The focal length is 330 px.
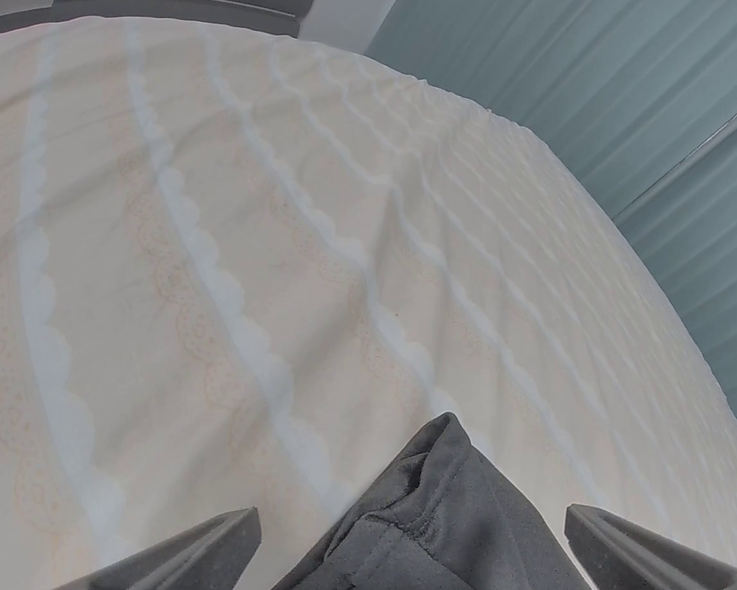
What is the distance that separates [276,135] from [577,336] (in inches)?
13.11

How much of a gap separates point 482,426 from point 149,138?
0.272 metres

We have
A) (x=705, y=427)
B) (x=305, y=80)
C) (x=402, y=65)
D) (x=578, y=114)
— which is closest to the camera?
(x=305, y=80)

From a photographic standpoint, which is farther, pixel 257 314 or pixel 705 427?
pixel 705 427

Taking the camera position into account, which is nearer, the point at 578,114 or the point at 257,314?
the point at 257,314

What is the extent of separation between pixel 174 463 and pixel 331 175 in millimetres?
219

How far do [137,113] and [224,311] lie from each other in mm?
179

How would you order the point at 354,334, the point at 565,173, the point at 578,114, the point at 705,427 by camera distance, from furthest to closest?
the point at 578,114
the point at 565,173
the point at 705,427
the point at 354,334

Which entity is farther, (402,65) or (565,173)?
(402,65)

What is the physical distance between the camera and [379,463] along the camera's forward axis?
134mm

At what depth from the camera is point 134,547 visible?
0.251 feet

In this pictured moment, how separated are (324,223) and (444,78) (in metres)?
1.811

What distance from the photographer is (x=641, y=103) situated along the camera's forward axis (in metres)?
0.992

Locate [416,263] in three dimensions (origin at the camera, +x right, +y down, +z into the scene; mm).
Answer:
(33, -22, 230)

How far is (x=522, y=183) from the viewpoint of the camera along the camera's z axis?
52.6cm

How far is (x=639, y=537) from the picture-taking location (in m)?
0.050

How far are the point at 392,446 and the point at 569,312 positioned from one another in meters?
0.276

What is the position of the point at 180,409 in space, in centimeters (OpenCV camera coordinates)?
(-7.1, 4.0, 11.1)

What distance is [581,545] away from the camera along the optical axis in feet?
0.212

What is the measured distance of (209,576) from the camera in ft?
0.195

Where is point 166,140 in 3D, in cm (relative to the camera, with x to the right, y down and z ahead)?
(-13.1, -10.3, 19.7)

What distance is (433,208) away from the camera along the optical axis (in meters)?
0.296

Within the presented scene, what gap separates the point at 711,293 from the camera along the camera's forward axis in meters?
0.920
